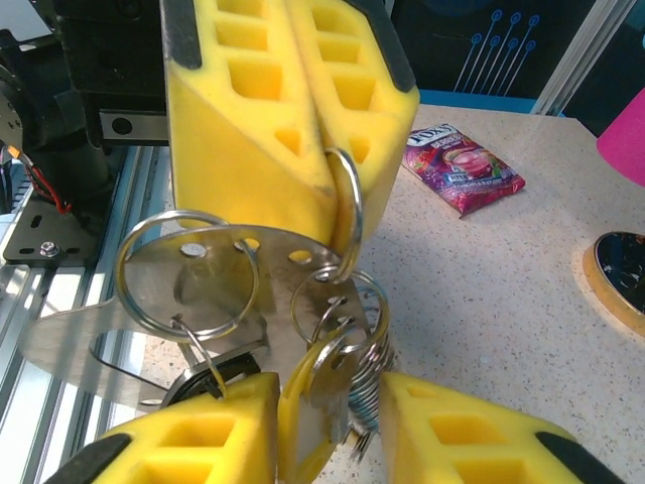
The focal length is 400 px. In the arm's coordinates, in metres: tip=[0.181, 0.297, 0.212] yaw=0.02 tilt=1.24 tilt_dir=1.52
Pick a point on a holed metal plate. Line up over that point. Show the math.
Holed metal plate: at (217, 283)
Spot straight below the gripper: (329, 392)
Gap right in the picture: about -0.027 m
Gap up in the picture: about 0.008 m
Picture right, in the arm's axes = (cos(yaw), sin(yaw)) = (cos(0.02), sin(0.02)) = (1.000, 0.020)
Picture up, in the arm's axes = (-sin(yaw), cos(yaw)) = (-0.020, 1.000)
Move = gap right * picture right + gap up * picture up = -0.027 * (1.000, 0.020) + 0.008 * (-0.020, 1.000) = (-0.027, 0.007) m
Goal = tip + move = (0.181, 0.297) + (-0.027, 0.007) = (0.154, 0.304) m
Distance to move = sqrt((-0.027)^2 + 0.007^2) = 0.028 m
Lined up already (within 0.02 m)? 0.028 >= 0.02, so no
